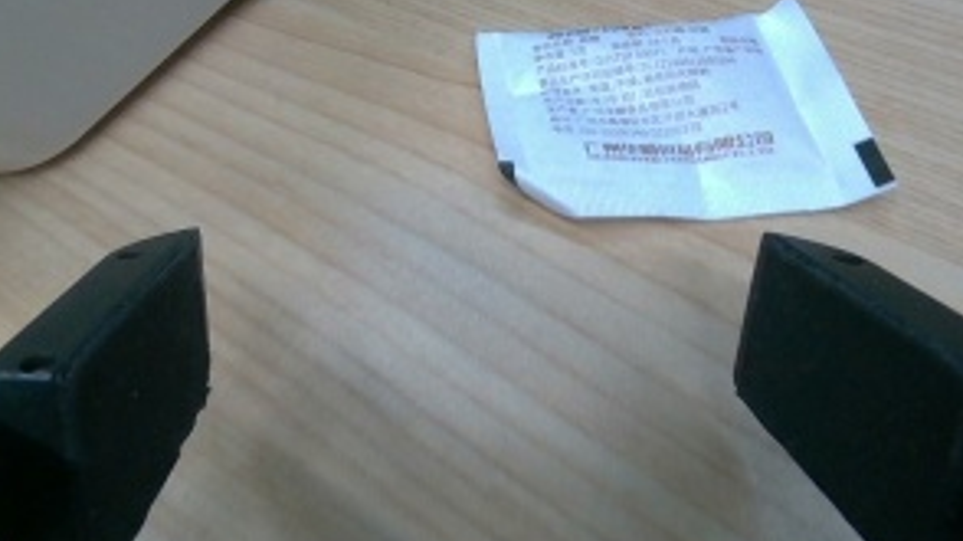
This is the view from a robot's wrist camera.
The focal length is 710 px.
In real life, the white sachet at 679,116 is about 3 in long.
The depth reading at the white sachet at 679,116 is 5 in.
